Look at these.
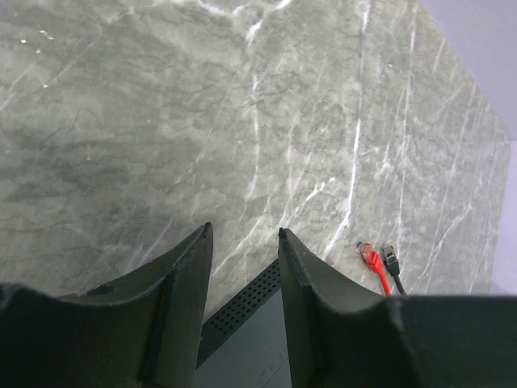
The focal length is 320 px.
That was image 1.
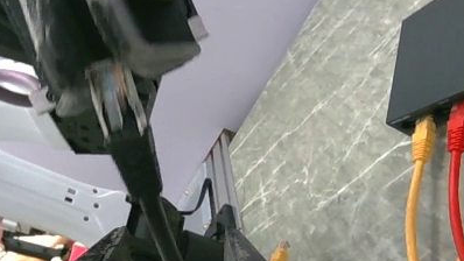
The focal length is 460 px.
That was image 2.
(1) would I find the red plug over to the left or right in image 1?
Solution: Right
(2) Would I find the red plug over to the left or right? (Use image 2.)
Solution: Right
